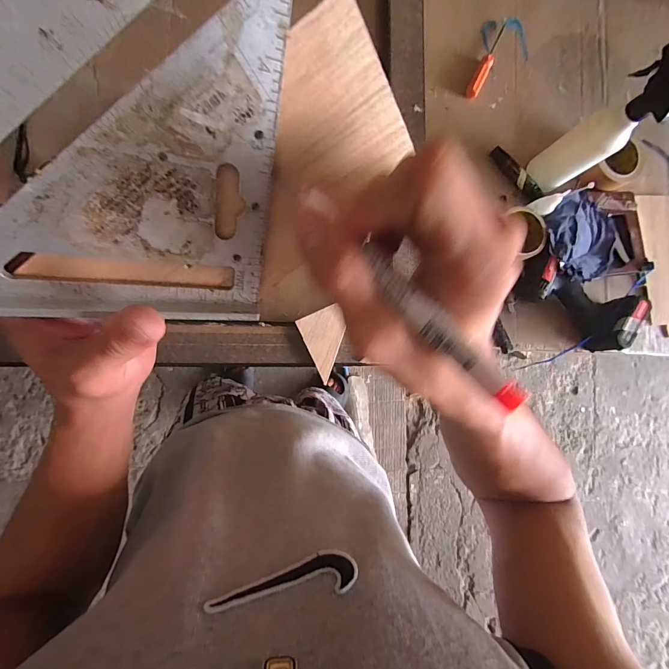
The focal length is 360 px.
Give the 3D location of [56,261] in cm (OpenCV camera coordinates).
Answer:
(-11.4, -3.0, 14.6)

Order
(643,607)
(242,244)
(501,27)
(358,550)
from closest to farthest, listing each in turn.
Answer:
(242,244) → (358,550) → (501,27) → (643,607)

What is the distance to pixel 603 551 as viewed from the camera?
4.918 feet

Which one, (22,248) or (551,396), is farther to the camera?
(551,396)

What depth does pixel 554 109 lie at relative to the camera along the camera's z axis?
0.696 metres

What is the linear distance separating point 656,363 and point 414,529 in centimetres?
132.3

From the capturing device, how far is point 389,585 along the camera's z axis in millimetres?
195

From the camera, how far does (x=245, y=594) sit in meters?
0.183

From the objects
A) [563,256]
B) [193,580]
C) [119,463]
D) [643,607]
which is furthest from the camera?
[643,607]

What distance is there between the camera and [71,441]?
0.705ft

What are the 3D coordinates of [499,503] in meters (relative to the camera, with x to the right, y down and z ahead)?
(0.128, 0.132, 0.277)

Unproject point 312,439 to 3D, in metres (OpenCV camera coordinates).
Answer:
(-0.024, 0.113, 0.384)

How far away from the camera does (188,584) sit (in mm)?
184

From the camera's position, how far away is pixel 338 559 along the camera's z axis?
205 mm

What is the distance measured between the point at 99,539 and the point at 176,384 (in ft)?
3.718

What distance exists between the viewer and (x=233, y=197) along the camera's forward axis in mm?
150

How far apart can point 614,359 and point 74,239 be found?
1960 millimetres

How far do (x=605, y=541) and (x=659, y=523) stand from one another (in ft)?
0.863

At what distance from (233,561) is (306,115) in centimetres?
23.0

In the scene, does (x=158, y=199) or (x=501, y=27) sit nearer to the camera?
(x=158, y=199)

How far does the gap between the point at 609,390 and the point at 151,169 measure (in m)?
1.951

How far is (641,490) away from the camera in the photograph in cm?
154.0
